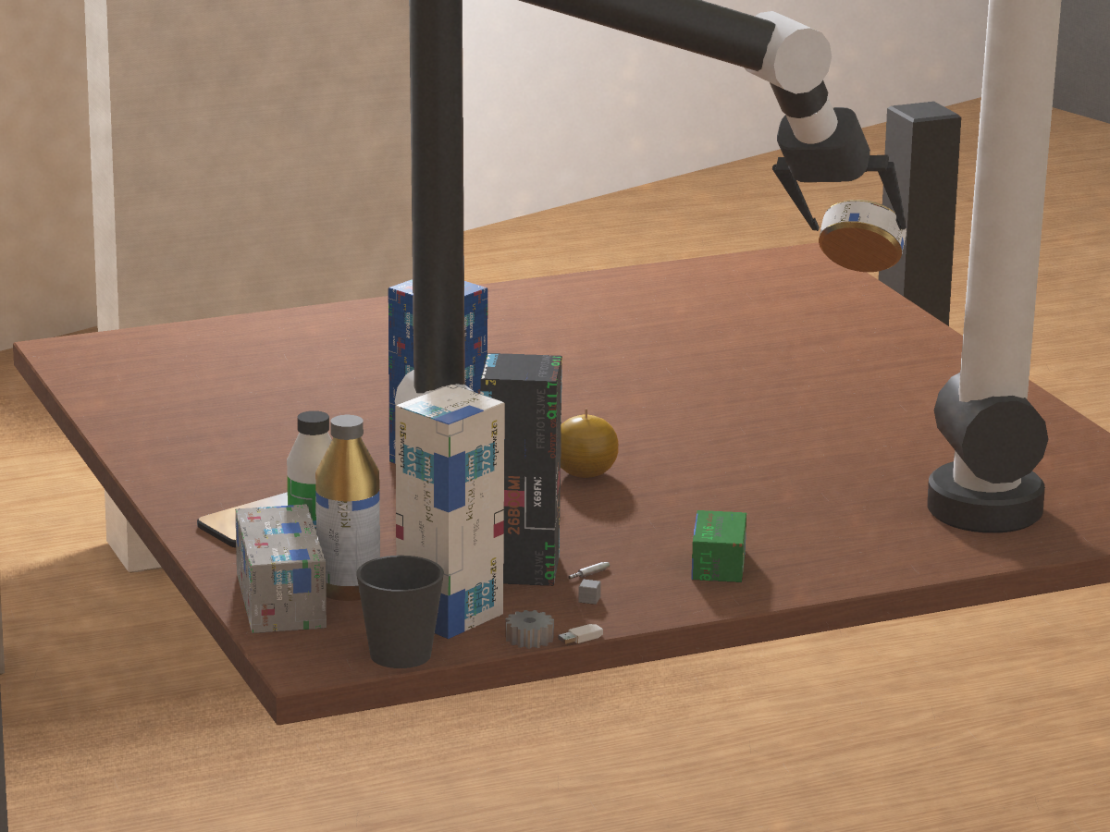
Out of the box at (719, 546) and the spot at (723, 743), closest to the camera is the box at (719, 546).
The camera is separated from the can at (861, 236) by 3.29 m.
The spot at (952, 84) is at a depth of 7.02 m.
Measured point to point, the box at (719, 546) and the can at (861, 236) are 0.39 m apart.
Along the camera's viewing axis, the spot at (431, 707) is 4.35 m out.
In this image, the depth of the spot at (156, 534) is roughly 3.20 m.
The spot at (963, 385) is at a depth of 3.22 m.
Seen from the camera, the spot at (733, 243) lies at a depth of 6.15 m.
